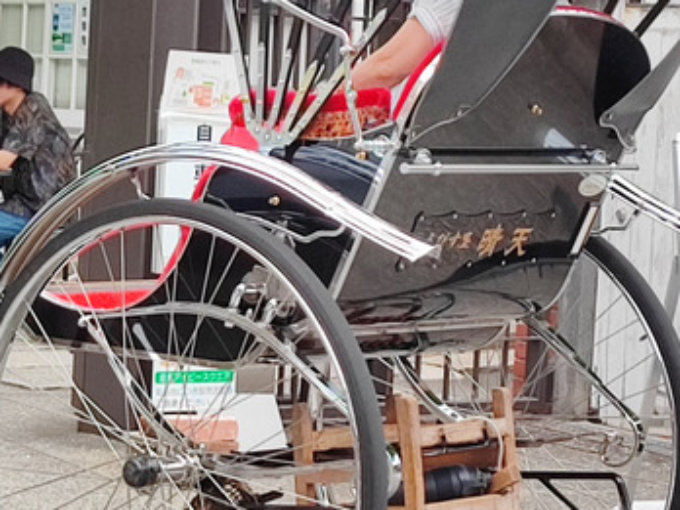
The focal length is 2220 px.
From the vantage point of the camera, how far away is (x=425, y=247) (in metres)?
4.21

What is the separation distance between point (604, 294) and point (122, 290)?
3382mm

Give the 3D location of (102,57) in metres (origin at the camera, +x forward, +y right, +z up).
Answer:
(7.79, -0.84, 0.70)

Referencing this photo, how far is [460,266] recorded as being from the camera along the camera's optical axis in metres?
4.67

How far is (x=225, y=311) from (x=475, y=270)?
540 millimetres

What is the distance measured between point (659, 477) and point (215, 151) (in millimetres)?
3527

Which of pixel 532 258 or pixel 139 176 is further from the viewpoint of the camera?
pixel 139 176

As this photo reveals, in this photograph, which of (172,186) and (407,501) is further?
(172,186)

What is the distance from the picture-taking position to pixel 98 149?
7.83 meters

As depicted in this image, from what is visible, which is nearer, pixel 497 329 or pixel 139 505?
pixel 497 329

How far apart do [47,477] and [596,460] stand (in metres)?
1.89

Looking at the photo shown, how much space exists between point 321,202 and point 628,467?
6.25ft

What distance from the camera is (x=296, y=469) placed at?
15.0ft

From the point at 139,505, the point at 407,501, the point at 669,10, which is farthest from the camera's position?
the point at 669,10

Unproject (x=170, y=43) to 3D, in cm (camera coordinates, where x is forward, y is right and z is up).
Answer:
(766, -58, 73)

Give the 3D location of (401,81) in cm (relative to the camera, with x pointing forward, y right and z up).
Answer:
(468, 13, 37)

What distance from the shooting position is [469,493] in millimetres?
4837

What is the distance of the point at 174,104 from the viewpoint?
24.7 ft

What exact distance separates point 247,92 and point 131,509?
1.64 meters

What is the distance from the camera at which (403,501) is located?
15.3ft

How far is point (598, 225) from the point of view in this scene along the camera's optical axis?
4.97 metres

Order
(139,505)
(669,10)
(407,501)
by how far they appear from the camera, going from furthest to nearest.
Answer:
(669,10), (139,505), (407,501)

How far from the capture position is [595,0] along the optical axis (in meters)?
7.99
